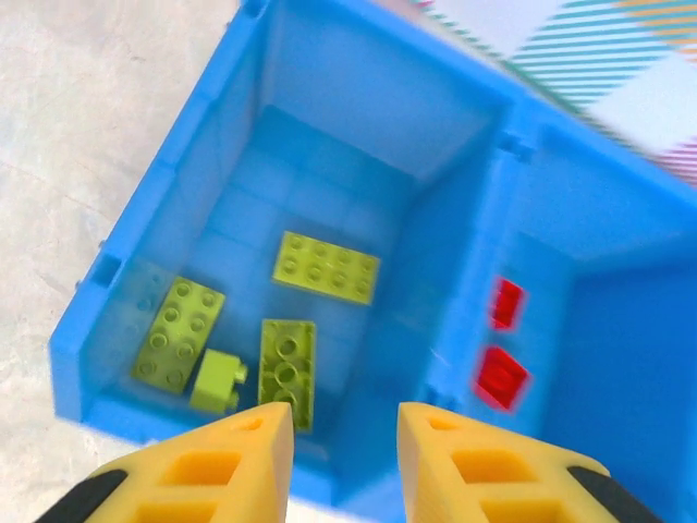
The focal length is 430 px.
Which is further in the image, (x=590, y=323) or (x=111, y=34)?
(x=590, y=323)

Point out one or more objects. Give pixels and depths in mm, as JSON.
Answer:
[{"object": "blue tray", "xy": [163, 185], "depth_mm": 169}]

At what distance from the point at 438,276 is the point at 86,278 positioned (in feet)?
0.509

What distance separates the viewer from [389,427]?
7.69 inches

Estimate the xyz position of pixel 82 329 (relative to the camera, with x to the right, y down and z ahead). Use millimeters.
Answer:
(-93, 24, 152)

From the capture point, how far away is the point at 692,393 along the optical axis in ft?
0.749

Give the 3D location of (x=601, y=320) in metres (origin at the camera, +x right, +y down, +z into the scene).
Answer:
(0.186, 0.041, 0.304)

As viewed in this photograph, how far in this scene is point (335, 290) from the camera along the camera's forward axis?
10.70 inches

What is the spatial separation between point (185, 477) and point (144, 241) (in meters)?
0.122

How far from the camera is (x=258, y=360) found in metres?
0.269

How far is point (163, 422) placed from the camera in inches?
8.00

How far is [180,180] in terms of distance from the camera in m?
0.183

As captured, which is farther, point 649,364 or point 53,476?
point 649,364

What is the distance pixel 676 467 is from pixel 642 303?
0.103m

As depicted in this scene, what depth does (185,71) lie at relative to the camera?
0.296 m

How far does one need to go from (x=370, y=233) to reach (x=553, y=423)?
0.189 metres

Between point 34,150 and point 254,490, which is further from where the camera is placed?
point 34,150

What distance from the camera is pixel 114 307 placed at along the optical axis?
17.1 centimetres
